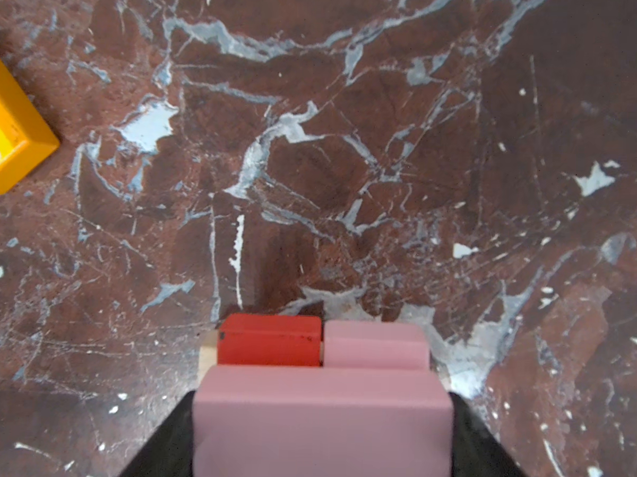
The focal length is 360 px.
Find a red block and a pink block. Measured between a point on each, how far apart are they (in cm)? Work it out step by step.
Red block: pixel (270, 339), depth ≈ 10.1 cm
Pink block: pixel (375, 342), depth ≈ 10.1 cm
Offset across the image ≈ 2.9 cm
Depth offset = 10.1 - 10.1 = 0.0 cm
Distance = √(offset across the image² + depth offset²) = √(2.9² + 0.0²) = 2.9 cm
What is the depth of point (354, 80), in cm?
12.6
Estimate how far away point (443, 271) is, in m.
0.127
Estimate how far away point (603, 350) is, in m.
0.126
